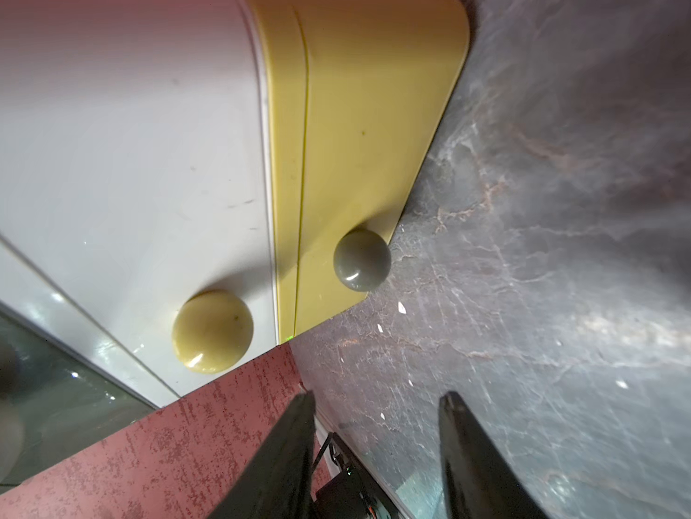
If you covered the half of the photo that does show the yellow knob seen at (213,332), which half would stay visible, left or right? right
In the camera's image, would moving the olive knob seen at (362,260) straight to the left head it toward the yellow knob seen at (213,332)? yes
